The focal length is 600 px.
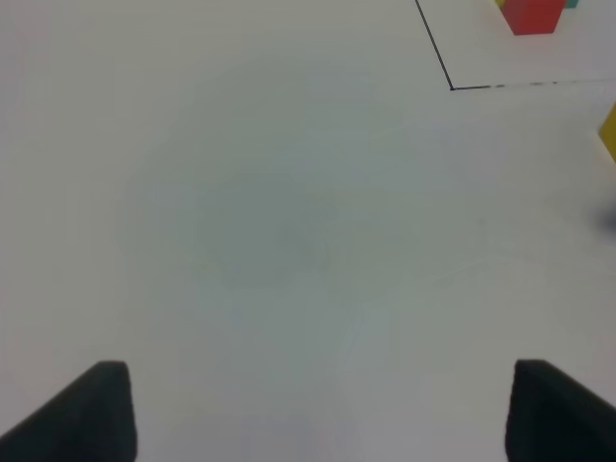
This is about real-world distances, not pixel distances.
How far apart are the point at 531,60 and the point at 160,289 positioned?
1.305 feet

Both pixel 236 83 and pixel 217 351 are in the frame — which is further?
pixel 236 83

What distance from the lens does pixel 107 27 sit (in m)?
0.574

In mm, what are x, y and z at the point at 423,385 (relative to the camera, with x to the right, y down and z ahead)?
(70, 94, 369)

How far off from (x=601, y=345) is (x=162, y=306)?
28.2cm

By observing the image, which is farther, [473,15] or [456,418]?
[473,15]

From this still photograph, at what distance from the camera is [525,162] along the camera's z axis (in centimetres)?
48.4

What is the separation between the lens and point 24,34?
56.3 cm

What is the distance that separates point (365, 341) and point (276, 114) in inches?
8.59

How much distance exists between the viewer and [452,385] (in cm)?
37.0

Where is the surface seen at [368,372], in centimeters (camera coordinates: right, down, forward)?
(3.7, 8.7, 37.3)

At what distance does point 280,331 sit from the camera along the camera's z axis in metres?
0.388

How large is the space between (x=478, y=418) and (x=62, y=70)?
441 millimetres

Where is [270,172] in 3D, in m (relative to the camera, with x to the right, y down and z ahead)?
(-0.029, -0.046, 0.469)

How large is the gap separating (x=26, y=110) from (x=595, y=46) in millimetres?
519

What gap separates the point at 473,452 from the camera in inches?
13.61

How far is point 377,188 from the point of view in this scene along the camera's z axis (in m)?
0.462

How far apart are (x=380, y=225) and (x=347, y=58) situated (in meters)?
0.194

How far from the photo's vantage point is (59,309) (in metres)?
0.392

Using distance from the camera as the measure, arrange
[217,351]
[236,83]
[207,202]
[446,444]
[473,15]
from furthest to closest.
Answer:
[473,15]
[236,83]
[207,202]
[217,351]
[446,444]

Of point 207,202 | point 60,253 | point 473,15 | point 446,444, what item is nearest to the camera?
point 446,444

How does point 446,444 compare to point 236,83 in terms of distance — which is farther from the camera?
point 236,83

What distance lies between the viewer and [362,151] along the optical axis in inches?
19.13
